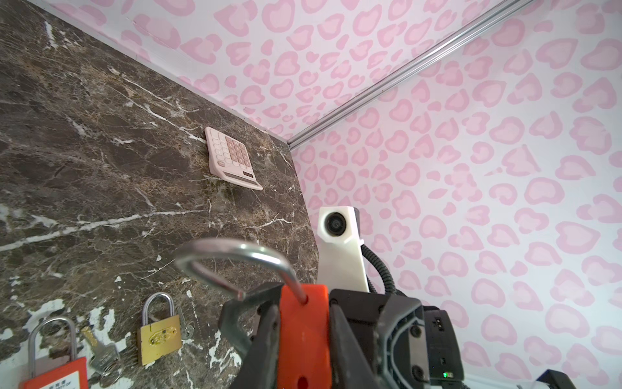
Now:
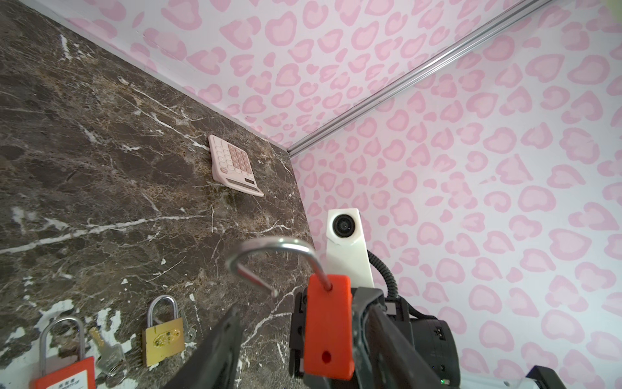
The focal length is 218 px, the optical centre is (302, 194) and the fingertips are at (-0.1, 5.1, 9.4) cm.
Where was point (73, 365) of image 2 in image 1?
[64, 366]
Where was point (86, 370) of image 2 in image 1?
[77, 371]
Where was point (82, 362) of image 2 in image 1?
[74, 362]
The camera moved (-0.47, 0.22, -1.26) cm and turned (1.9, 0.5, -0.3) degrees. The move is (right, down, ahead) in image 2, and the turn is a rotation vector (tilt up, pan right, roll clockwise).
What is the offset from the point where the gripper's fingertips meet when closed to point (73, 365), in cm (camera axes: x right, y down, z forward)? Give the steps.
Same point in image 1: (64, 366)
Lens distortion: small
Without the rotation = (64, 366) rotated by (-1.9, -0.5, 0.3) degrees = (52, 379)
Disparity in x = 52 - 73 = -21 px
Pixels from centre = 52 - 302 = -250 px
Depth = (focal length · move right - pixels from centre · move ahead) / disparity = (218 · (-0.47) - (-250) · (-1.26)) / (-21) = (-102.46 - 315) / (-21) = -417.46 / (-21) = 19.9 cm
Right of the camera ≈ -21.0 cm
Down from the camera ≈ 14.7 cm
From the fingertips = (right, down, depth) - fingertips = (-21.0, 14.7, 19.9) - (-0.1, 5.1, 9.4) = (-20.9, 9.6, 10.5) cm
If I closed now, would that point be between the fingertips? no
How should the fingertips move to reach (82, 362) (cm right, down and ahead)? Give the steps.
Same point in image 1: (74, 362)
Lens distortion: small
Without the rotation = (74, 362) rotated by (-1.9, -0.5, 0.3) degrees = (63, 374)
Disparity in x = 63 - 82 = -19 px
Pixels from centre = 63 - 302 = -239 px
Depth = (focal length · move right - pixels from centre · move ahead) / disparity = (218 · (-0.47) - (-239) · (-1.26)) / (-19) = (-102.46 - 301.14) / (-19) = -403.6 / (-19) = 21.2 cm
Right of the camera ≈ -21.5 cm
Down from the camera ≈ 15.4 cm
From the fingertips = (right, down, depth) - fingertips = (-21.5, 15.4, 21.2) - (-0.1, 5.1, 9.4) = (-21.4, 10.3, 11.8) cm
If I closed now, would that point be between the fingertips? no
